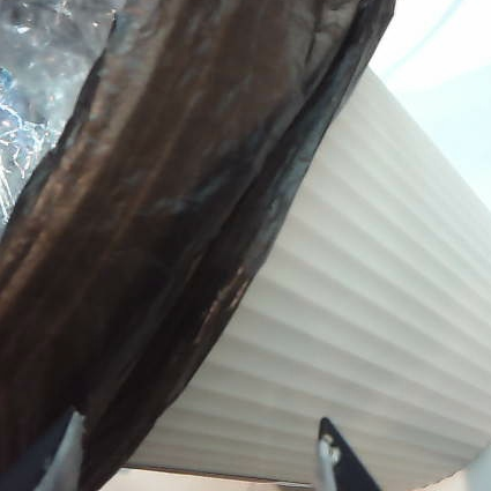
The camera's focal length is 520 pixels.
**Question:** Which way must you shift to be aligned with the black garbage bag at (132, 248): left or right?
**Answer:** Left

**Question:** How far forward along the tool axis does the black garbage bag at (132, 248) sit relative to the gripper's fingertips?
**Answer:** Approximately 26 millimetres

